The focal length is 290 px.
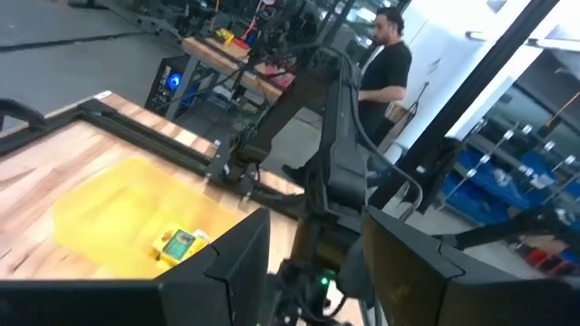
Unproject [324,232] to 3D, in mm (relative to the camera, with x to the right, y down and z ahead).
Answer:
(38, 76, 336)

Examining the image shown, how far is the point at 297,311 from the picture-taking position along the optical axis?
1.089 ft

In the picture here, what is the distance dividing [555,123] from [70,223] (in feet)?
18.96

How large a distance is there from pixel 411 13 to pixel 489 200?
10.163 feet

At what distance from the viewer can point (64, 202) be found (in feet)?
1.38

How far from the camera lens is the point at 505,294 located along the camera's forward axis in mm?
44

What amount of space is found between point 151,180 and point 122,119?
0.25m

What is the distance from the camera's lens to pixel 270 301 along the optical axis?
12.58 inches

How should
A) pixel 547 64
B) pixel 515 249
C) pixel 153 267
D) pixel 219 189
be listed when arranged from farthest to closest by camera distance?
pixel 515 249, pixel 547 64, pixel 219 189, pixel 153 267

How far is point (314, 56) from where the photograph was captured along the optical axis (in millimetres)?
483

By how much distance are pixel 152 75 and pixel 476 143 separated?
4.57 metres

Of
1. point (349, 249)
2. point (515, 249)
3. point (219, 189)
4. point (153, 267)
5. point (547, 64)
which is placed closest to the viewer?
point (349, 249)

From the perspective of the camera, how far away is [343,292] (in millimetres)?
294

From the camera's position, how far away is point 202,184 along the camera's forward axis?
27.34 inches

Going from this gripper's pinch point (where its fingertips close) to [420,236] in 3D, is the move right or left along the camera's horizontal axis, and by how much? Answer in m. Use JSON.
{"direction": "right", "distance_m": 0.025}

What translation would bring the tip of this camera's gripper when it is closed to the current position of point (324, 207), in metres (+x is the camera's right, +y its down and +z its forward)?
(0.028, 0.029, 0.226)

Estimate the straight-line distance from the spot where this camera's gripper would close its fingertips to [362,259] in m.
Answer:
0.20

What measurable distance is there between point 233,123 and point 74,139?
2256 millimetres

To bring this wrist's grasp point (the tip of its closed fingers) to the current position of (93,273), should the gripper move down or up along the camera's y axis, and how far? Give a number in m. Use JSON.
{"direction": "down", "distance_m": 0.130}

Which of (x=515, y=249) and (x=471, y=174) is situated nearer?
(x=471, y=174)

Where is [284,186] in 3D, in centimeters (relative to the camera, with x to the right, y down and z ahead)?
(-2.3, 6.0, 88.9)

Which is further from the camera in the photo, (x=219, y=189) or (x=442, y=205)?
(x=442, y=205)

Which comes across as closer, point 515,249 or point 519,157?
point 519,157

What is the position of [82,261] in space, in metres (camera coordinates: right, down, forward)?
(-0.294, 0.134, 0.408)

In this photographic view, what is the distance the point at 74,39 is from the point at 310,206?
361.1 cm

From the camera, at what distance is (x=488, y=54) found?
23.75 inches

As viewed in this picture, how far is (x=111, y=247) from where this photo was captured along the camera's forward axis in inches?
16.18
